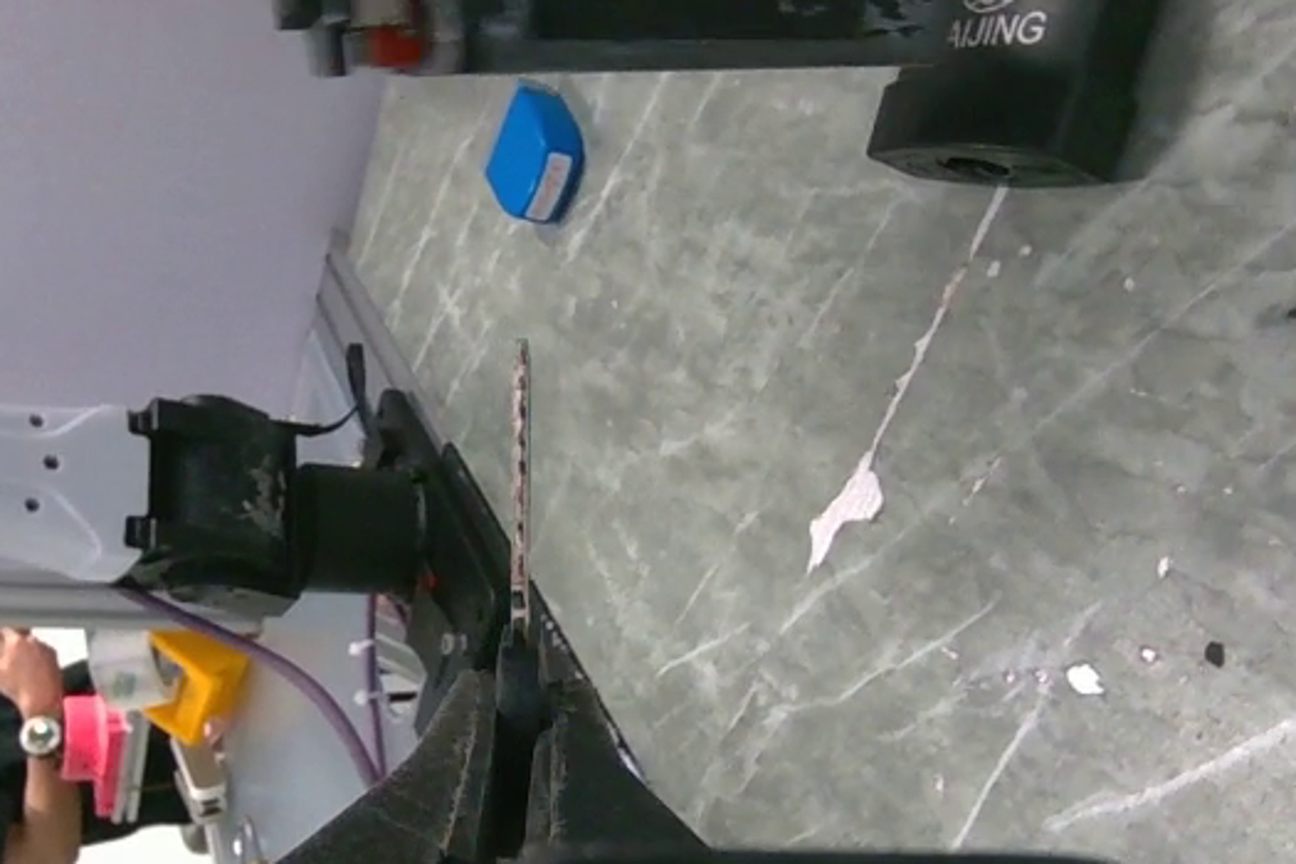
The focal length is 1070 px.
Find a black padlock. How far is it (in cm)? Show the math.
Pixel: (1013, 114)
Endpoints: (894, 82), (1136, 82)
Size in the image = 1136 - 894 = 242 px
True size ≈ 4.9 cm
Distance = focal length * true size / size in the image = 1070 * 4.9 / 242 = 21.7 cm
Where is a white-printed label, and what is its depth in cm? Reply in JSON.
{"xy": [561, 161], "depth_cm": 42.2}
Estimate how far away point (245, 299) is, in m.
0.737
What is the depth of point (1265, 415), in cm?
19.3
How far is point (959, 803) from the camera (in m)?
0.248
